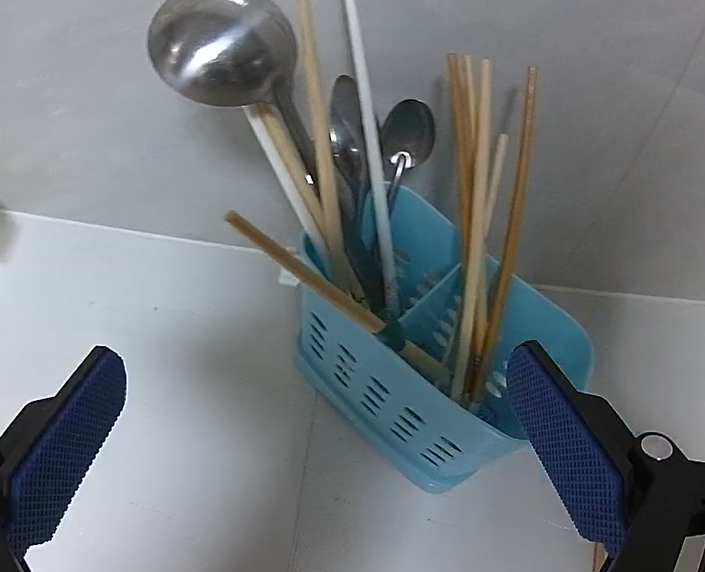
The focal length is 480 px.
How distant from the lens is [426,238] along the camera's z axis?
274 mm

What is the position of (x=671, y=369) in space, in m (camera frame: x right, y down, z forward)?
(0.307, 0.090, 0.379)

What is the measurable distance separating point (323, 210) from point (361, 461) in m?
0.179

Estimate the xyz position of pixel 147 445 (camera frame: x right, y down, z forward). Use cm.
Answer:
(-13.6, 11.4, 29.2)

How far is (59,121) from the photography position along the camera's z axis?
0.282 metres

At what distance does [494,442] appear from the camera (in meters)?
0.205

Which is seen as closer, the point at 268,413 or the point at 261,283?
the point at 268,413

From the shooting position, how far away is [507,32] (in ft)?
0.721

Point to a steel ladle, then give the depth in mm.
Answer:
(220, 43), 164 mm

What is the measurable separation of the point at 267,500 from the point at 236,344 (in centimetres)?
11.9

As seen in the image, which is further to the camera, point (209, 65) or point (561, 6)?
point (561, 6)

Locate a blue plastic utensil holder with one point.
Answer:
[395, 394]

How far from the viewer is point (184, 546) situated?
0.259m

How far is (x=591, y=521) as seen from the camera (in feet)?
0.235

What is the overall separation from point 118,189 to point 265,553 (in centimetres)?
29.1

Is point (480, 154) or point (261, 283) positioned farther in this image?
point (261, 283)

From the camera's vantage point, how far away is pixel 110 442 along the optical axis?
0.941 ft

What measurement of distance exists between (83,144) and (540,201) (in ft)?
1.122

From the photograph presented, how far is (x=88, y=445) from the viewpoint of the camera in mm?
86
